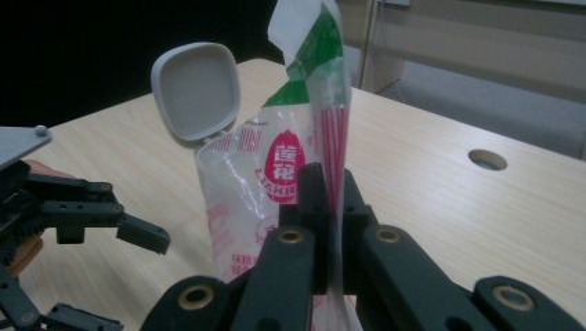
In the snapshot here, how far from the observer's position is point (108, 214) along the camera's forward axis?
0.215 m

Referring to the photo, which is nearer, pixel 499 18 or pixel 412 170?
pixel 412 170

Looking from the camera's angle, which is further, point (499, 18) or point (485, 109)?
point (485, 109)

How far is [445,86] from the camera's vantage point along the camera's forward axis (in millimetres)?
2076

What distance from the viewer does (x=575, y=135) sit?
1597mm

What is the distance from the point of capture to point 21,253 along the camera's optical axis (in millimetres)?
197

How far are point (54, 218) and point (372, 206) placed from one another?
290mm

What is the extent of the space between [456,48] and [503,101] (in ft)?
2.412

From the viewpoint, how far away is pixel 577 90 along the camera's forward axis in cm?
125.3

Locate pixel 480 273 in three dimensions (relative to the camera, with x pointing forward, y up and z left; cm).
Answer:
(27.6, -10.1, -17.4)

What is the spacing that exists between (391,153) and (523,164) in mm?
175

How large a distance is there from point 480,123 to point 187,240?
6.060 feet

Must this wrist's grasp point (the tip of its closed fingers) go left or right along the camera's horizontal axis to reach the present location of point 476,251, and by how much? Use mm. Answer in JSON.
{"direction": "right", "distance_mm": 173}

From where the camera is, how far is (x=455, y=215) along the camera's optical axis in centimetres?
33.2

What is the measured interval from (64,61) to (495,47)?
160.5cm

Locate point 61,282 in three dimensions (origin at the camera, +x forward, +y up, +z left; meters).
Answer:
(0.269, -0.105, 0.208)

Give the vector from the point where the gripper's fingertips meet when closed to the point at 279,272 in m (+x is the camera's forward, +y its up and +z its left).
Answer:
(-0.054, -0.014, 0.011)

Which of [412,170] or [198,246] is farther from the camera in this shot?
[412,170]

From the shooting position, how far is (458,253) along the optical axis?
0.294m

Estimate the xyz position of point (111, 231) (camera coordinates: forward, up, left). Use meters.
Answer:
(0.315, -0.069, 0.191)

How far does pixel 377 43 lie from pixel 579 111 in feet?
3.869

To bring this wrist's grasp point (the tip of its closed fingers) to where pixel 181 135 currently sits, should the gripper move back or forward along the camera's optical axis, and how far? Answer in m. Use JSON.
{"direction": "forward", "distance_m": 0.134}

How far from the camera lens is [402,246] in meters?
0.066

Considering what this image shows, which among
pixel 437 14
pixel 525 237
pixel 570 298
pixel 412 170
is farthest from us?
pixel 437 14

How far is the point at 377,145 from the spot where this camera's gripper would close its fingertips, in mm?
348

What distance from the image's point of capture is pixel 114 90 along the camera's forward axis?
28.01 inches

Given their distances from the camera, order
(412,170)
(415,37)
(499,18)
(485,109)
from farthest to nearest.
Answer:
(485,109) → (415,37) → (499,18) → (412,170)
